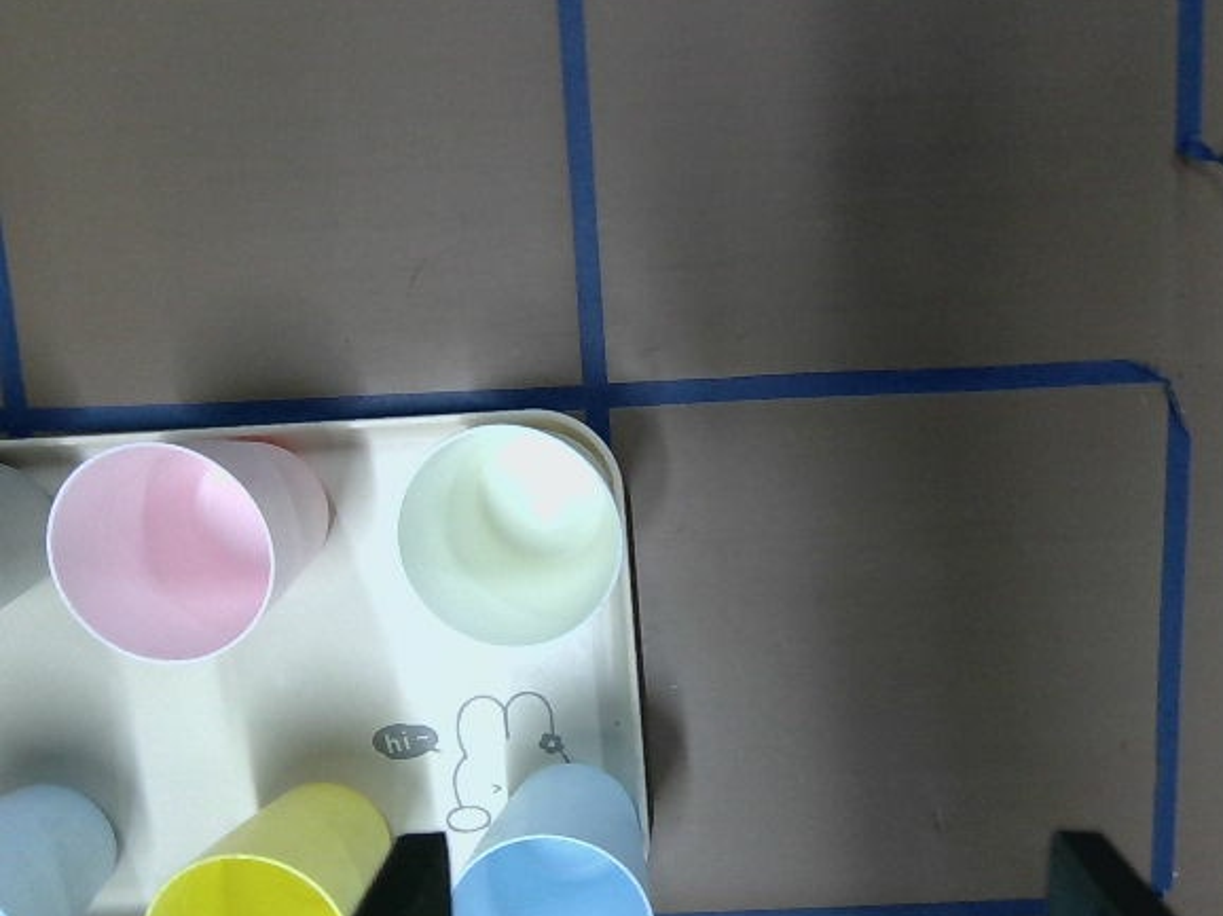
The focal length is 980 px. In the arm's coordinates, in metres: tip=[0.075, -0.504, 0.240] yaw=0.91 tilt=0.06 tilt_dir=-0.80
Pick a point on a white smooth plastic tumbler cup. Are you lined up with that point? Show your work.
White smooth plastic tumbler cup: at (26, 504)
Going straight down, the gripper lands at: (717, 542)
Gap right in the picture ≈ -0.270 m
Gap up in the picture ≈ 0.022 m
Picture right, in the arm's axes = (cos(yaw), sin(yaw)) = (cos(0.91), sin(0.91)) = (0.614, 0.790)
Picture up, in the arm's axes = (-sin(yaw), cos(yaw)) = (-0.790, 0.614)
Move = gap right * picture right + gap up * picture up = -0.270 * (0.614, 0.790) + 0.022 * (-0.790, 0.614) = (-0.183, -0.200) m
Target = tip + move = (0.075, -0.504) + (-0.183, -0.200) = (-0.108, -0.704) m
Distance to move = sqrt((-0.183)^2 + (-0.200)^2) = 0.271 m
Lined up (within 0.02 m)? 0.271 >= 0.02, so no
